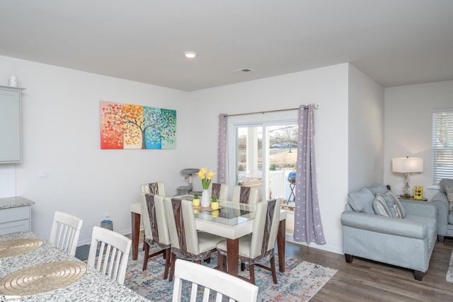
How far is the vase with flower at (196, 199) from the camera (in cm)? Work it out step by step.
Endpoints: (195, 192), (196, 206)
Physical size ≈ 17.7 cm
Size in pixels = √((196 - 195)² + (206 - 192)²) = 14 px
Focal length ≈ 290 px
Depth = focal length × physical size / size in pixels = 290 × 17.7 / 14 = 366.6 cm
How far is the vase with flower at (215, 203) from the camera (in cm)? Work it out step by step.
Endpoints: (214, 195), (214, 210)
Physical size ≈ 17.8 cm
Size in pixels = 210 - 195 = 15 px
Depth = focal length × physical size / size in pixels = 290 × 17.8 / 15 = 344.1 cm
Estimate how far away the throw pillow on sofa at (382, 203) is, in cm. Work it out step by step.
Endpoints: (376, 193), (386, 216)
Physical size ≈ 33.7 cm
Size in pixels = √((386 - 376)² + (216 - 193)²) = 25 px
Depth = focal length × physical size / size in pixels = 290 × 33.7 / 25 = 390.9 cm
